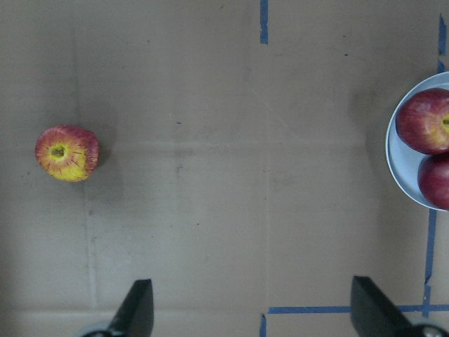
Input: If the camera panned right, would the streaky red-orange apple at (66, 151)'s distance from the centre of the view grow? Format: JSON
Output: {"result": "yes"}
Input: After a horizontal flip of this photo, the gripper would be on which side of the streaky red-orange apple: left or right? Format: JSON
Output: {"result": "left"}
